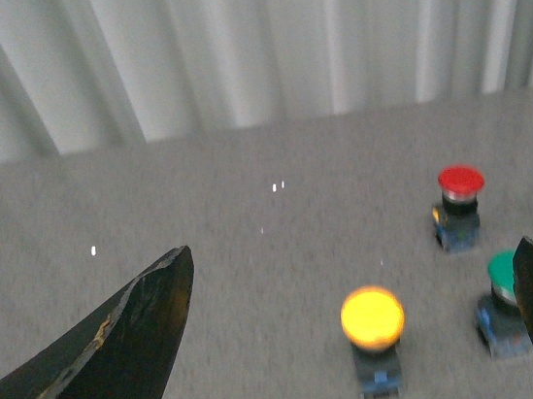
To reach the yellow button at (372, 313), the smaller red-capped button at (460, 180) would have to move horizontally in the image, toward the left.
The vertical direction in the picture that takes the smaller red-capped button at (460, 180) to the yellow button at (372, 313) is down.
